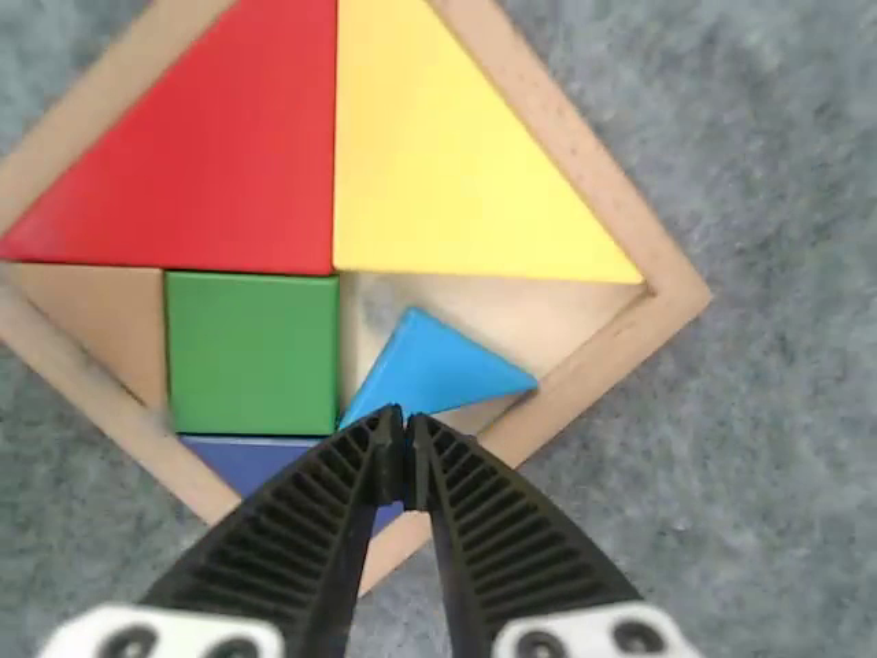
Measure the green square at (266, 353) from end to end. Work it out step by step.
Physical span ≈ 3.6 cm
Opposite edges: (169, 352), (337, 355)
Apparent span = √((337 − 169)² + (355 − 352)²) = 168 px
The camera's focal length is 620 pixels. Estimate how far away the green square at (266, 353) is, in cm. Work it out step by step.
Depth = focal length × physical span / apparent span = 620 × 3.6 / 168 = 13.3 cm
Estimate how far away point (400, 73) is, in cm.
12.6
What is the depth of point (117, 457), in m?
0.15
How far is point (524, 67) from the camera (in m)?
0.13
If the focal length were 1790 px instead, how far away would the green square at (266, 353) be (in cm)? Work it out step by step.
Depth = focal length × physical span / apparent span = 1790 × 3.6 / 168 = 38.4 cm
